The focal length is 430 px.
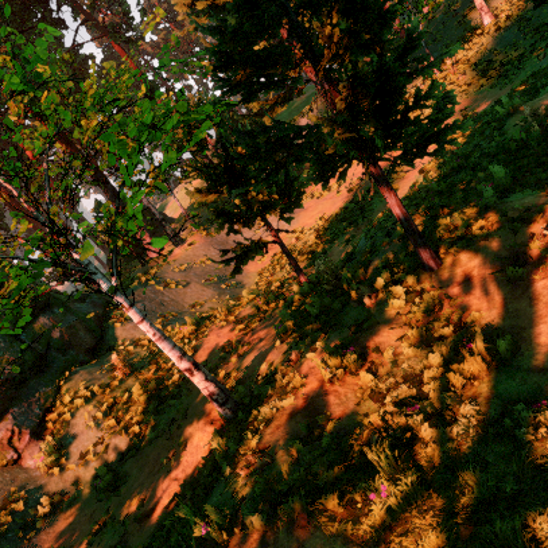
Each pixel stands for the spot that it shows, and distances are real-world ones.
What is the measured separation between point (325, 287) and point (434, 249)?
282cm

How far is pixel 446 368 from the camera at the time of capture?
5.39 metres

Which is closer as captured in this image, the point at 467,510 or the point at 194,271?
the point at 467,510

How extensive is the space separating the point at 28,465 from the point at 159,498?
4453mm

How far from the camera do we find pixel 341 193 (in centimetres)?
2004

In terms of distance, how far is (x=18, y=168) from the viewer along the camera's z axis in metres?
5.80

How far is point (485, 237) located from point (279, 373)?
161 inches

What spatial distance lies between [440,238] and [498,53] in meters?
16.7

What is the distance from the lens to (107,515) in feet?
27.6

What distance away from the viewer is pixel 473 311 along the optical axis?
19.2ft

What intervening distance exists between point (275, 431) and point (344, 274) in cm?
374

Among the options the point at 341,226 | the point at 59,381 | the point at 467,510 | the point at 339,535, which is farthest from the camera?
the point at 341,226

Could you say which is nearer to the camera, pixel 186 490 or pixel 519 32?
pixel 186 490

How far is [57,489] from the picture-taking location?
972cm

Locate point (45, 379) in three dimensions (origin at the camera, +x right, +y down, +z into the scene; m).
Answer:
(-6.31, 2.92, 12.08)

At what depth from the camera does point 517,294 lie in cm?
559

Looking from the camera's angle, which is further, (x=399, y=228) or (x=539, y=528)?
(x=399, y=228)

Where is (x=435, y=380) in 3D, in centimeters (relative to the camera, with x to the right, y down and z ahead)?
(197, 129, 518)

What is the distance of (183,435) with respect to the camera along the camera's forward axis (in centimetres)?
893

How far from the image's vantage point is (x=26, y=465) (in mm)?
10314

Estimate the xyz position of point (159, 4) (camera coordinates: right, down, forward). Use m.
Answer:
(-17.20, -40.73, 65.93)

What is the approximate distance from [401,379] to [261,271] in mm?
13066

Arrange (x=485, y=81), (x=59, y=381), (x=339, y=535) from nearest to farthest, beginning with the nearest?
(x=339, y=535)
(x=59, y=381)
(x=485, y=81)
